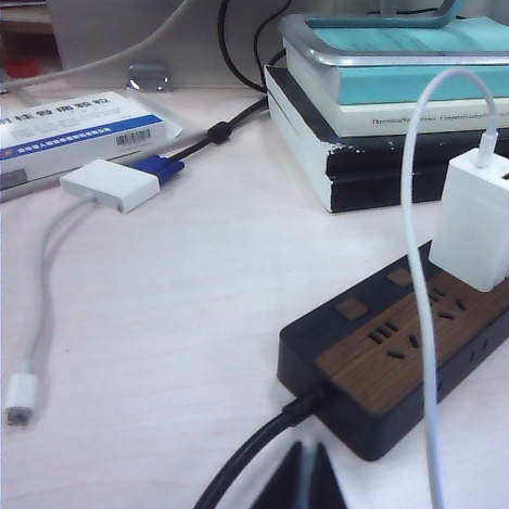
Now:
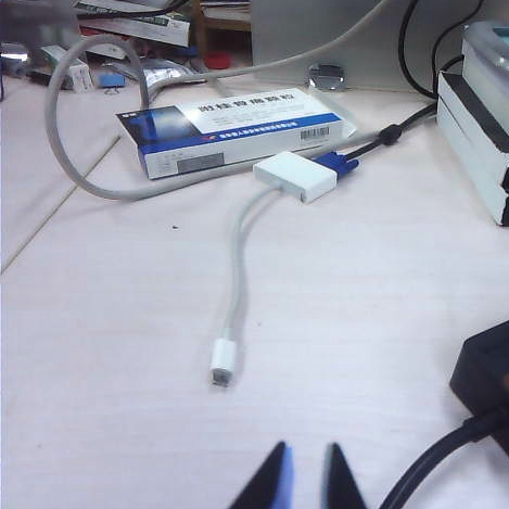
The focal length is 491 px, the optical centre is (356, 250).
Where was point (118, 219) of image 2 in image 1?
out of view
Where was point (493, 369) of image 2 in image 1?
[307, 352]
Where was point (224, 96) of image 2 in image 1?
[28, 105]
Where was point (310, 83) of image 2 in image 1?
[132, 84]
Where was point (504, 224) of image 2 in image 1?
[333, 210]
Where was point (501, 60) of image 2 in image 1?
[311, 51]
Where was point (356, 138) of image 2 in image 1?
[182, 139]
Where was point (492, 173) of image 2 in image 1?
[317, 162]
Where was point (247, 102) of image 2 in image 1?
[53, 111]
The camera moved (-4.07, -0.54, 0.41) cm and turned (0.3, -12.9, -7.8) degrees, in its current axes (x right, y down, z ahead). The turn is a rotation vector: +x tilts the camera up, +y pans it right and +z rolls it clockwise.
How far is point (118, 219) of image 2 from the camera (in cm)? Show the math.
Match in image 1: out of view, so can't triangulate
Depth by eye ~ 36.0 cm
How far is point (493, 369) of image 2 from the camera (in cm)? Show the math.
Match in image 1: (307, 352)
Lens distortion: small
With the camera's turn undone = (307, 352) rotated by (-0.3, 12.9, 7.8) degrees = (404, 355)
Parallax in x = 404 - 493 = -89 px
Pixels from centre = 404 - 356 = 48 px
Depth = (focal length * move right - pixels from centre * move ahead) / parallax = (491 * (-4.07) - 48 * 0.41) / (-89) = (-1998.37 - 19.68) / (-89) = -2018.05 / (-89) = 22.7 cm
